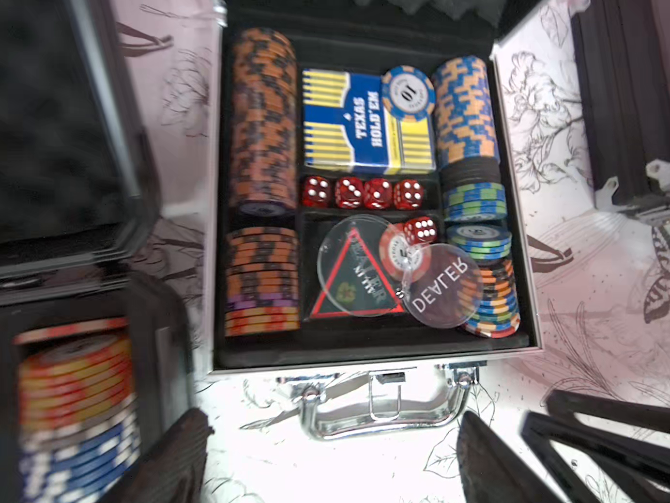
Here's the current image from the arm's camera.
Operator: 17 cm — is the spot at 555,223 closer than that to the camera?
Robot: Nope
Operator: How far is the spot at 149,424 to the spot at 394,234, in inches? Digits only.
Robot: 6.3
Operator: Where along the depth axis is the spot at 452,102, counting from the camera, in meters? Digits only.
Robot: 0.225
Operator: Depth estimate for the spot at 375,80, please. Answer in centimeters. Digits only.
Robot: 22.4
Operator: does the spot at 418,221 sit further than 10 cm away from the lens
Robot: Yep
